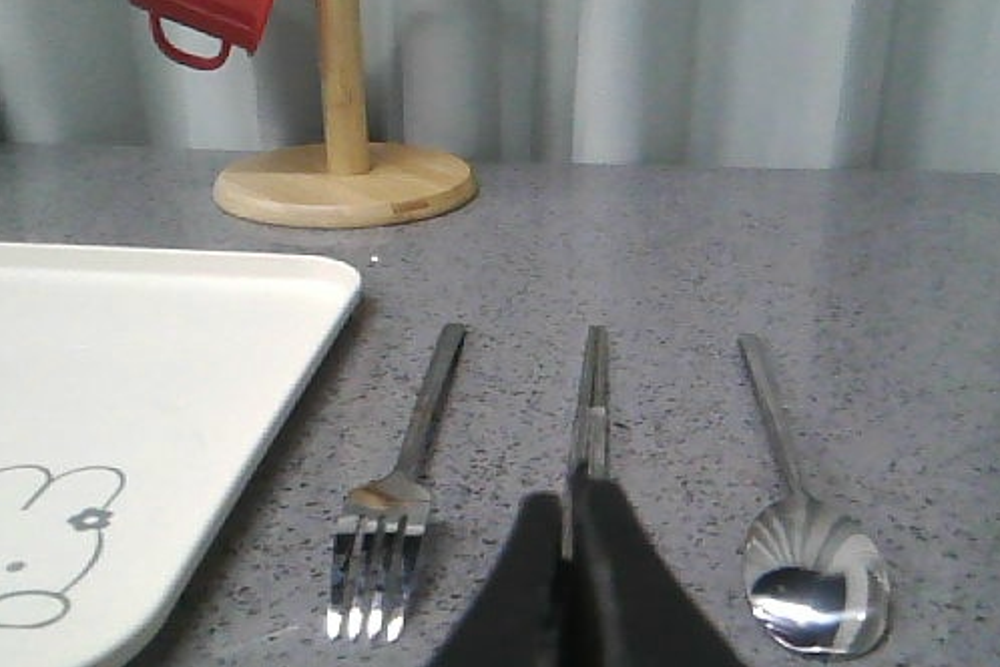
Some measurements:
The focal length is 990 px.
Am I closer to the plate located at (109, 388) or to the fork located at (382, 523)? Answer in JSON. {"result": "fork"}
